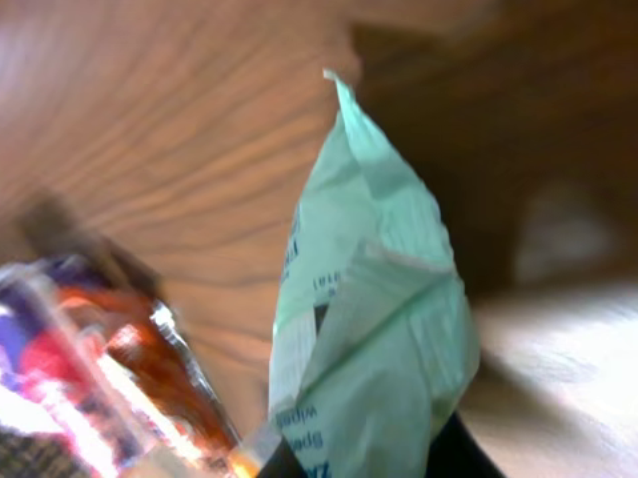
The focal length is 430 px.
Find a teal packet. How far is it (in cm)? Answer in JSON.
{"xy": [373, 366], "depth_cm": 6.2}
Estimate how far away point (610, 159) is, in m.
0.064
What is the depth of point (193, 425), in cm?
23.9
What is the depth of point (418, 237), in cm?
7.3
